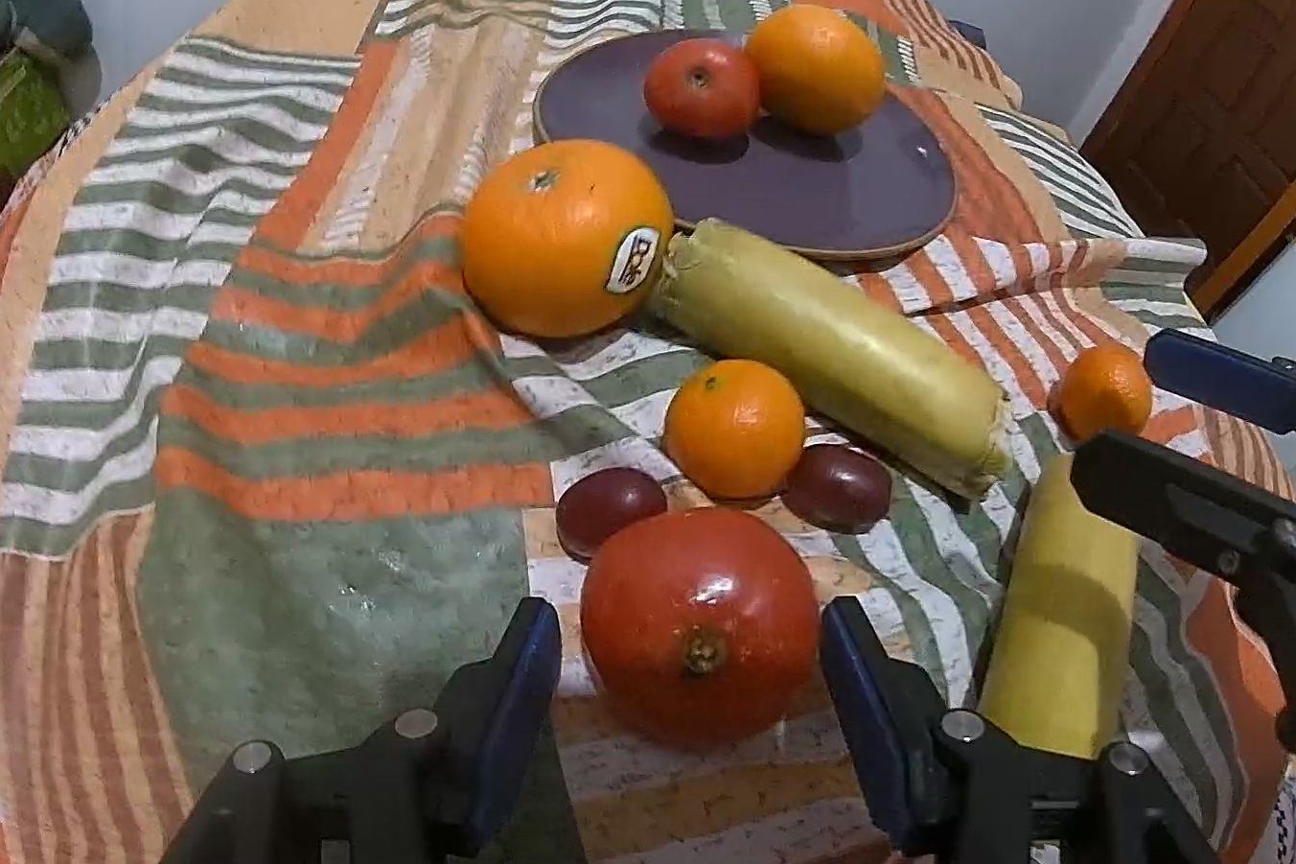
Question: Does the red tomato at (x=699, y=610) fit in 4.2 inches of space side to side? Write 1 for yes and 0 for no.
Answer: 1

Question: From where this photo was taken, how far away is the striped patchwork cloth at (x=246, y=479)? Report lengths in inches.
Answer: 4.8 inches from the camera.

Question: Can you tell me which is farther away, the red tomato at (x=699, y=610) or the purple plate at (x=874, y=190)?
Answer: The purple plate is farther.

